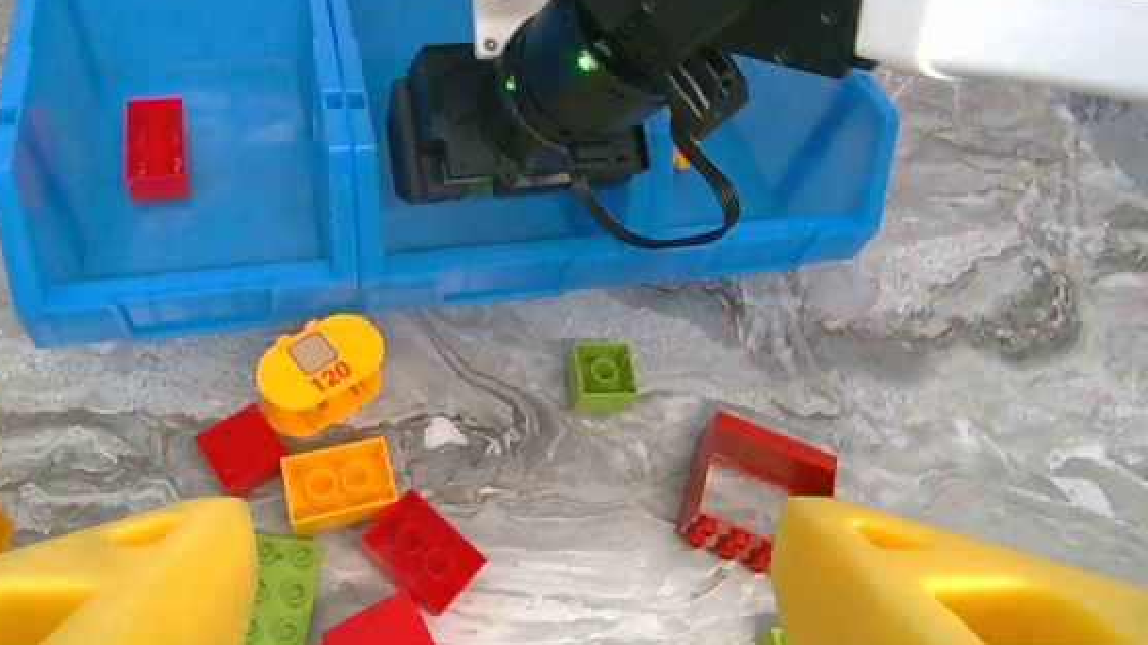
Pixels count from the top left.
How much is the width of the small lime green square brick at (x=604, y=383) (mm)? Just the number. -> 37
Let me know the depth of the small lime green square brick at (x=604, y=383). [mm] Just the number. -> 419
